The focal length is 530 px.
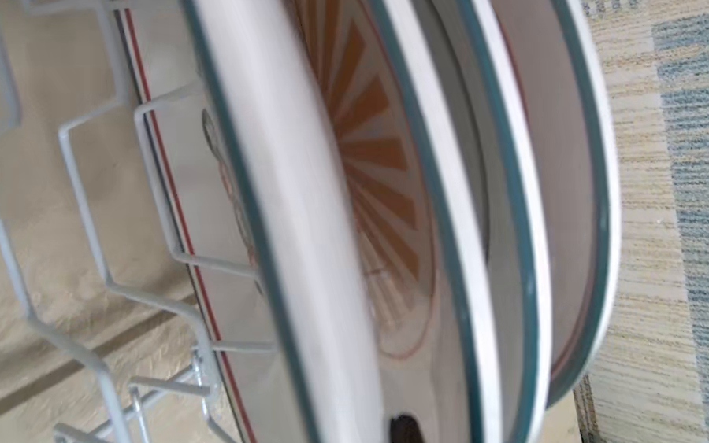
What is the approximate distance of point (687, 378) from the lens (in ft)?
1.72

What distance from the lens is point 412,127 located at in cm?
7.1

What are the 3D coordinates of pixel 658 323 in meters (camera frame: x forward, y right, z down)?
(0.523, 0.300, 0.091)

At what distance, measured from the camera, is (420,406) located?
9.9 cm

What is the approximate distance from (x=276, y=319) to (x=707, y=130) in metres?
0.49

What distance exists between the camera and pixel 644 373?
1.819ft

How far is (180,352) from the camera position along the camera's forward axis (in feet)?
0.79

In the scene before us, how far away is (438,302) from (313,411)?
0.098 ft

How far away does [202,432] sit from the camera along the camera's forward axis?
0.825 feet

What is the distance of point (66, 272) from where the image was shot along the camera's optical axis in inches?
8.18

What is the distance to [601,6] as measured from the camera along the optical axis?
0.45 m

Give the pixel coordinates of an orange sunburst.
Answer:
(368,146)

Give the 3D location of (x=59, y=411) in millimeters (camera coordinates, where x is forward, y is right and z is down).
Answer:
(210, -107, 63)

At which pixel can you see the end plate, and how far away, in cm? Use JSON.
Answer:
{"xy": [220, 84], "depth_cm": 5.5}
